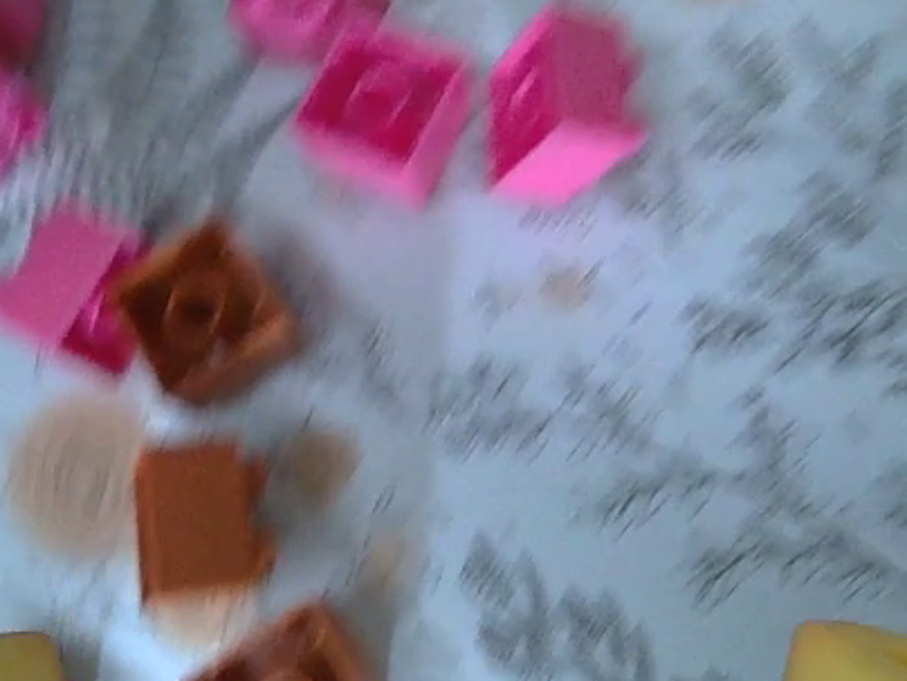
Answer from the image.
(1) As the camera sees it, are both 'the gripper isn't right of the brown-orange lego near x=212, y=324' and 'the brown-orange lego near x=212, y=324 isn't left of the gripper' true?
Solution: no
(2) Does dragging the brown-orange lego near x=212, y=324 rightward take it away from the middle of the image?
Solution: no
